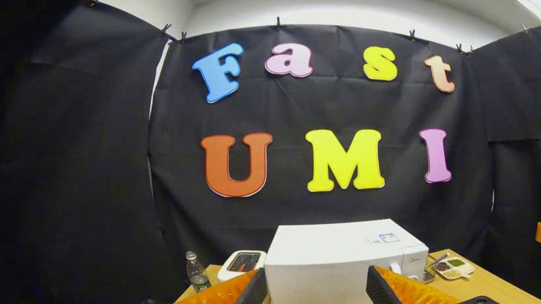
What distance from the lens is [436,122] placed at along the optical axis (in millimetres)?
783

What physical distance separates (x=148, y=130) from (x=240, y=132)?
0.436 m

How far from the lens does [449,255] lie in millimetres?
509

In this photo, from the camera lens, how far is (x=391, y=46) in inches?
35.37

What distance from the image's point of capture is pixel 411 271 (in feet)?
1.115

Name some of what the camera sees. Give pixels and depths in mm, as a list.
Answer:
- white microwave (322,267): 375 mm
- plastic bottle (196,272): 481 mm
- white appliance (242,263): 547 mm

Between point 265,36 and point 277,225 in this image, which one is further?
point 265,36

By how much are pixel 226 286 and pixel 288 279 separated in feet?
1.214

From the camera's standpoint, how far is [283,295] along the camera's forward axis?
39.2cm

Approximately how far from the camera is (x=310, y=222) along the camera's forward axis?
840 millimetres

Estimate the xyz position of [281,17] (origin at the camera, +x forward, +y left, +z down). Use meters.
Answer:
(0.998, -0.004, -0.887)

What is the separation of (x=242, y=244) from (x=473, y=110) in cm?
139.0

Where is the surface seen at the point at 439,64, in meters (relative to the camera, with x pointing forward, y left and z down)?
(0.795, -0.867, -0.599)

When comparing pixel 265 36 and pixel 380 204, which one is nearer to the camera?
pixel 380 204

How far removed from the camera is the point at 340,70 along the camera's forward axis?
915mm

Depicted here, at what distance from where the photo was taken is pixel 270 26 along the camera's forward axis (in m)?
0.978

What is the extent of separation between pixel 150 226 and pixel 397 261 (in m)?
0.912

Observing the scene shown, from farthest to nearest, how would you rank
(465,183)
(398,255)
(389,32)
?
(389,32), (465,183), (398,255)
